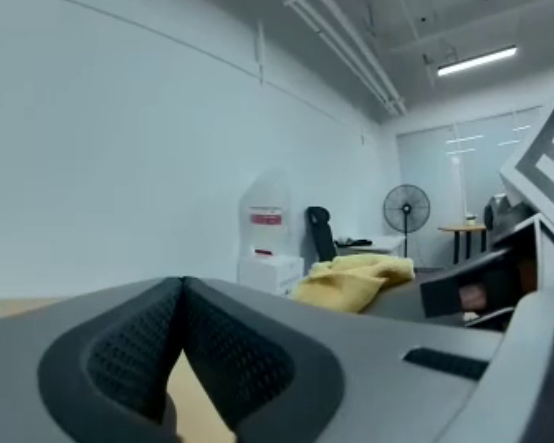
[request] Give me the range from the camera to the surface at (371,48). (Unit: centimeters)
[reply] 307.3 centimeters
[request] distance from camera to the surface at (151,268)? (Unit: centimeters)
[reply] 119.2 centimeters
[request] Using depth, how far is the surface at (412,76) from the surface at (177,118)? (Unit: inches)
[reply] 215.2 inches
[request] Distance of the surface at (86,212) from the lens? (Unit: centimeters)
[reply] 89.8 centimeters
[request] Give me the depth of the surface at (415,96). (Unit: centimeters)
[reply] 483.7 centimeters
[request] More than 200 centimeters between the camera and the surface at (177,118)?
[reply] nope
